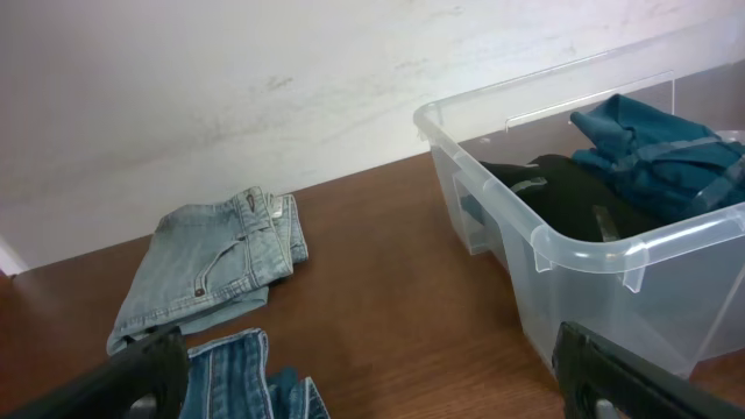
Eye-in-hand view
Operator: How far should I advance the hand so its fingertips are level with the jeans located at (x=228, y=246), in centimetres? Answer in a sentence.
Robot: The gripper's remaining advance to be level with the jeans located at (x=228, y=246) is 33.1 centimetres.
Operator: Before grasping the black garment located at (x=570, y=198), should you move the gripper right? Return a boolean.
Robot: true
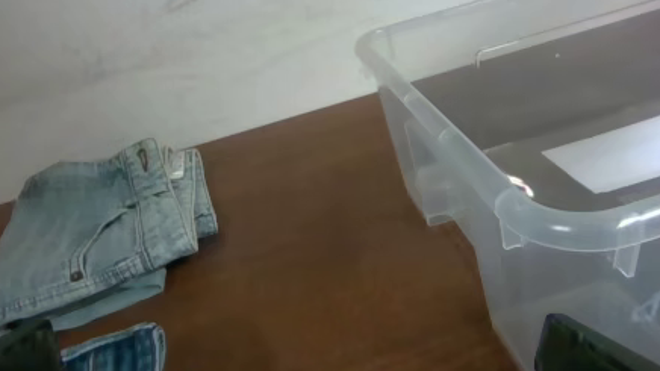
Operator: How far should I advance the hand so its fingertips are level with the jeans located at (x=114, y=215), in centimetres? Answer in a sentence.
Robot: The gripper's remaining advance to be level with the jeans located at (x=114, y=215) is 33.2 centimetres.
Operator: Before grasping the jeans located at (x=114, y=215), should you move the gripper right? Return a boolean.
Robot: false
